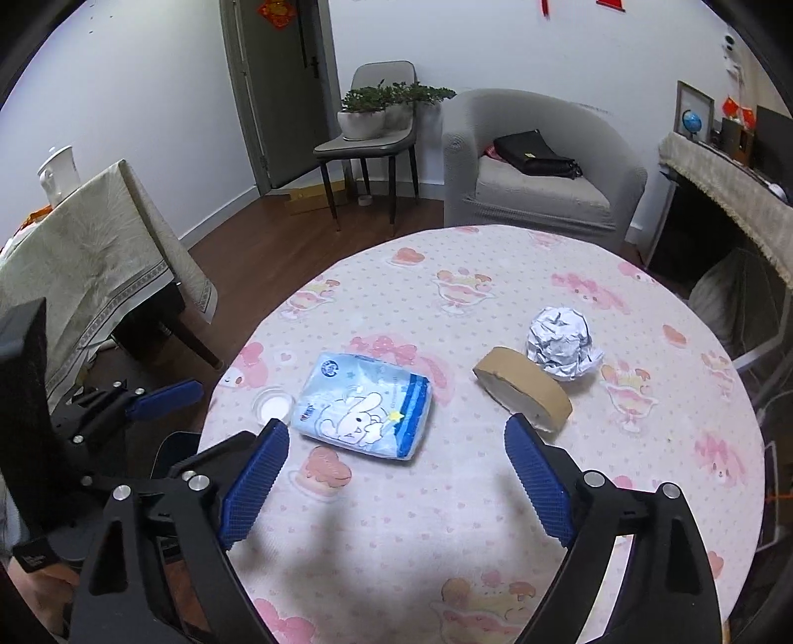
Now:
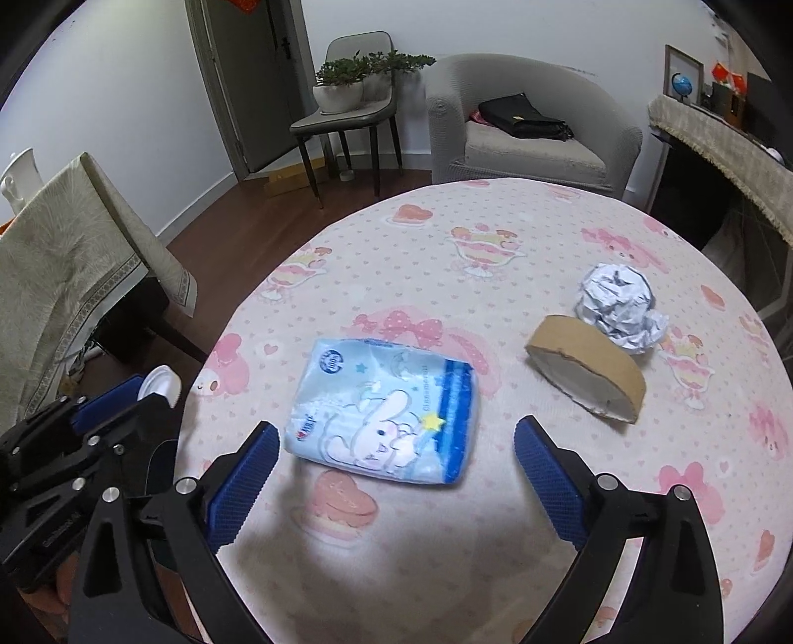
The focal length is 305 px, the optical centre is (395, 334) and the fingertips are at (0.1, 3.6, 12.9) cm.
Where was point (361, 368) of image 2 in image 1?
[350, 375]
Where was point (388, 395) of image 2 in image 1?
[367, 395]
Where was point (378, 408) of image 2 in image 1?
[359, 403]
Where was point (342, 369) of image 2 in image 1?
[336, 375]
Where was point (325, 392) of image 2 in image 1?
[323, 389]
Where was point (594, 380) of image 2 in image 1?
[523, 398]
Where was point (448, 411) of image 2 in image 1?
[407, 410]
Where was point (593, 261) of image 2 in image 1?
[550, 304]
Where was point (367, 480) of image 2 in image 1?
[346, 454]
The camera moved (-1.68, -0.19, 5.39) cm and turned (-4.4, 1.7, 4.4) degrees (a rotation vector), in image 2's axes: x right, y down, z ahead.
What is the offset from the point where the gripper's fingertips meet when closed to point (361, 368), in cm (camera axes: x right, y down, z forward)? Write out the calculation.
Match in image 1: (350, 375)
Lens distortion: small
Without the rotation = (350, 375) rotated by (4.4, -1.7, -4.4) degrees = (343, 355)
Shift in x = 343 − 361 = -18 px
Pixels from centre = 343 − 395 = -52 px
Depth = (focal length × move right − pixels from centre × move ahead) / shift = (305 × (-1.68) − (-52) × 5.39) / (-18) = (-512.4 − (-280.28)) / (-18) = -232.12 / (-18) = 12.9 cm
Right of the camera = (x − centre x) × depth / focal length = (361 − 395) × 12.9 / 305 = -1.4 cm
Down from the camera = (y − centre y) × depth / focal length = (368 − 334) × 12.9 / 305 = 1.4 cm
From the fingertips = (right, down, depth) − fingertips = (-1.4, 1.4, 12.9) − (0.1, 3.6, 12.9) = (-1.5, -2.2, 0.0) cm
Is that point where the fingertips would close? no
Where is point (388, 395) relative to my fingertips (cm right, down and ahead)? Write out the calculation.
Match in image 1: (367, 395)
Lens distortion: small
Without the rotation = (367, 395) rotated by (4.4, -1.7, -4.4) degrees = (362, 373)
Shift in x = 362 − 388 = -26 px
Pixels from centre = 362 − 395 = -33 px
Depth = (focal length × move right − pixels from centre × move ahead) / shift = (305 × (-1.68) − (-33) × 5.39) / (-26) = (-512.4 − (-177.87)) / (-26) = -334.53 / (-26) = 12.9 cm
Right of the camera = (x − centre x) × depth / focal length = (388 − 395) × 12.9 / 305 = -0.3 cm
Down from the camera = (y − centre y) × depth / focal length = (395 − 334) × 12.9 / 305 = 2.6 cm
From the fingertips = (right, down, depth) − fingertips = (-0.3, 2.6, 12.9) − (0.1, 3.6, 12.9) = (-0.4, -1.0, 0.0) cm
Is that point where the fingertips would close? maybe
